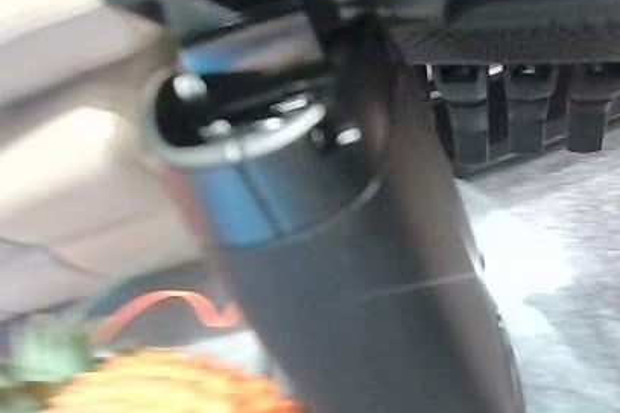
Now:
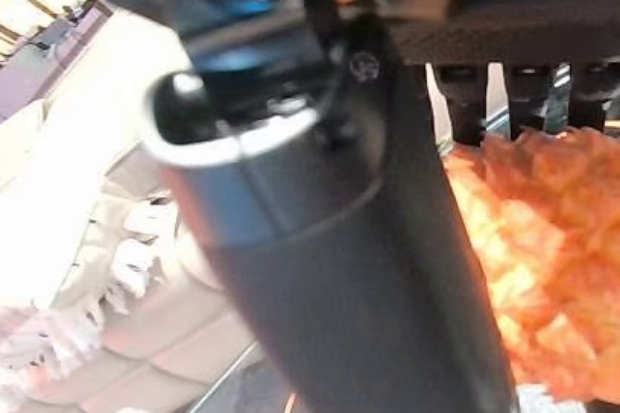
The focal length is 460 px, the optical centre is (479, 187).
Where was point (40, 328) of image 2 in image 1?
out of view
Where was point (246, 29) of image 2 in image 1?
moved
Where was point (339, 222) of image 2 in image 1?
on the gripper
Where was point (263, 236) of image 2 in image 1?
on the gripper
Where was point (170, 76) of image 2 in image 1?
on the gripper
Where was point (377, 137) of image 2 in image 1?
on the gripper
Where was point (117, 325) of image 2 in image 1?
out of view
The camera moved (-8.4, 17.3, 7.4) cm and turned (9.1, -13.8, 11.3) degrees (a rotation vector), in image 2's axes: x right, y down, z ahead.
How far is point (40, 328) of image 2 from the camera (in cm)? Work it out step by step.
Match in image 1: out of view, so can't triangulate
Depth by eye ≈ 58.7 cm
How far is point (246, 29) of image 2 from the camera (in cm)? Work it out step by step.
Match in image 1: it moved, so can't triangulate
Depth by eye ≈ 5.1 cm
